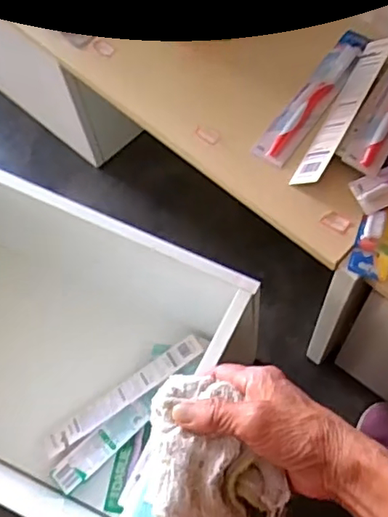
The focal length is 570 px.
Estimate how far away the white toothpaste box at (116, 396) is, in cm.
77.2
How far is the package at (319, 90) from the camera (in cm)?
67.0
